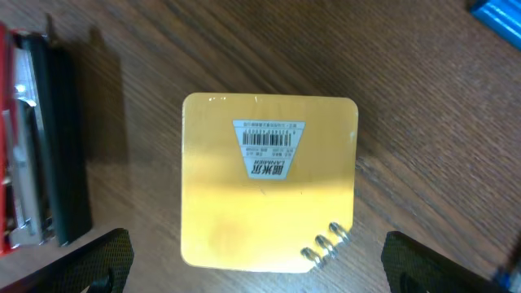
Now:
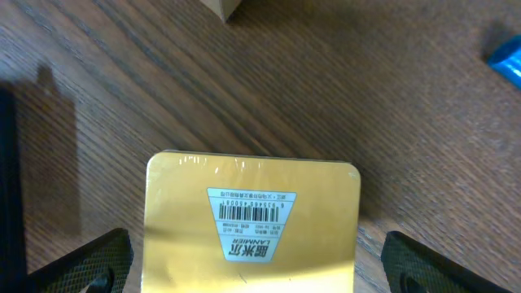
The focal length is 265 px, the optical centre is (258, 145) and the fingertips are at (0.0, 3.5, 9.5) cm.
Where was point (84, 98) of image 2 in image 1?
[127, 54]
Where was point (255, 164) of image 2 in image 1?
[270, 100]
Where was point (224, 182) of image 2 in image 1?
[246, 115]
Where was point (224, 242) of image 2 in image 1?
[247, 163]
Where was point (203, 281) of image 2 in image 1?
[231, 194]
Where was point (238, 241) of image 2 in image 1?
[259, 162]
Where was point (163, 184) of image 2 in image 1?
[196, 118]
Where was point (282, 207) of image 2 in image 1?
[293, 133]
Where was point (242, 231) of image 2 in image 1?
[261, 154]
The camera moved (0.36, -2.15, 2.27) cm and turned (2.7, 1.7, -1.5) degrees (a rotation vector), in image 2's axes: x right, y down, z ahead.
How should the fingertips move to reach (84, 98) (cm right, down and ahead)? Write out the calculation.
In image 1: (127, 54)
Lens distortion: small
With the camera's turn undone = (127, 54) rotated by (-2.7, -1.7, 1.5) degrees = (121, 63)
Disparity in x = 121 - 84 = 37 px
Pixels from centre = 121 - 258 = -137 px
Depth = (focal length * move right - pixels from centre * move ahead) / disparity = (265 * 0.36 - (-137) * 2.27) / 37 = (95.4 - (-310.99)) / 37 = 406.39 / 37 = 11.0 cm
Right of the camera = (x - centre x) * depth / focal length = (84 - 258) * 11.0 / 265 = -7.2 cm
Down from the camera = (y - centre y) * depth / focal length = (98 - 145) * 11.0 / 265 = -2.0 cm
Offset = (right, down, depth) - fingertips = (-7.2, -2.0, 11.0) - (0.0, 3.5, 9.5) = (-7.2, -5.5, 1.5) cm
Between the fingers? no
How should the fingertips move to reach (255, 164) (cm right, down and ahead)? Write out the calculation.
In image 1: (270, 100)
Lens distortion: small
With the camera's turn undone = (270, 100) rotated by (-2.7, -1.7, 1.5) degrees = (263, 113)
Disparity in y = 113 - 164 = -51 px
Pixels from centre = 113 - 145 = -32 px
Depth = (focal length * move down - pixels from centre * move ahead) / disparity = (265 * (-2.15) - (-32) * 2.27) / (-51) = (-569.75 - (-72.64)) / (-51) = -497.11 / (-51) = 9.7 cm
Right of the camera = (x - centre x) * depth / focal length = (255 - 258) * 9.7 / 265 = -0.1 cm
Down from the camera = (y - centre y) * depth / focal length = (164 - 145) * 9.7 / 265 = 0.7 cm
Offset = (right, down, depth) - fingertips = (-0.1, 0.7, 9.7) - (0.0, 3.5, 9.5) = (-0.1, -2.8, 0.2) cm
Between the fingers? no
